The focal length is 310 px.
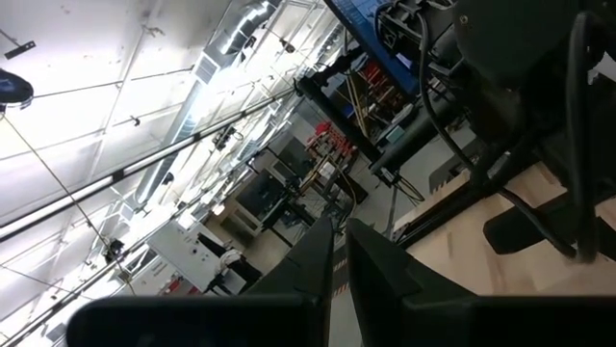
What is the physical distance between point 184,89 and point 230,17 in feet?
3.556

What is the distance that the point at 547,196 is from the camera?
0.532m

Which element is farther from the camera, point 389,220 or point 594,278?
point 389,220

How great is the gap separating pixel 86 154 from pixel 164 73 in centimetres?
118.6

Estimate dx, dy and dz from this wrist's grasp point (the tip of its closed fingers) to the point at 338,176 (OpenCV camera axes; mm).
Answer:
(402, -12, 4553)

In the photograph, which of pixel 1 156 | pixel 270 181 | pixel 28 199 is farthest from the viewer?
pixel 270 181

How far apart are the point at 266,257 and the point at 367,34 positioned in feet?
14.064

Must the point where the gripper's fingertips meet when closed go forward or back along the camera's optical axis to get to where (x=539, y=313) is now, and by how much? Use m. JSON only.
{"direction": "back", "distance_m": 0.074}

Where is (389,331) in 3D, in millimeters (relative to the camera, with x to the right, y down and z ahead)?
(16, 31, 63)

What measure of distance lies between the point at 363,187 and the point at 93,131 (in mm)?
3442

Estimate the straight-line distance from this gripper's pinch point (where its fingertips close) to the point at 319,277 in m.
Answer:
0.046

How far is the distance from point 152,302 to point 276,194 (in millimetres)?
4503

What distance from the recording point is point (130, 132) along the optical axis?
3.620m

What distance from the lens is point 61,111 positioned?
259.5 cm

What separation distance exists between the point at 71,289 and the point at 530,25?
210.51 inches

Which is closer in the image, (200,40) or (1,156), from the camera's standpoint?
(1,156)

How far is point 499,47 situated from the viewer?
19.8 centimetres

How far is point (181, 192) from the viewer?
4620mm

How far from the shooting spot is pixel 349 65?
1.148 m

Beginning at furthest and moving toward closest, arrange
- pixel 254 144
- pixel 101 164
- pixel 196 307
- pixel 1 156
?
pixel 254 144 > pixel 101 164 > pixel 1 156 > pixel 196 307

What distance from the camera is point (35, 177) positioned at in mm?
2816

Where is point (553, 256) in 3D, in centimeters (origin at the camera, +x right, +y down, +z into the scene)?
(34.2, 11.3, 43.4)

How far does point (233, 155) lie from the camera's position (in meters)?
4.835

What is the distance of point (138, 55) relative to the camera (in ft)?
9.608

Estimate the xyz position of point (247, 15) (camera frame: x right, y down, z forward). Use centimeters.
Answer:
(-71.4, -182.1, 351.9)

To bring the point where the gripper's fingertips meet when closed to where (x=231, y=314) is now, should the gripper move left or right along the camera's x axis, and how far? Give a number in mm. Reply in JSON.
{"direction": "left", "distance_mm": 19}

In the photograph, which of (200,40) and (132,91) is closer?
(132,91)
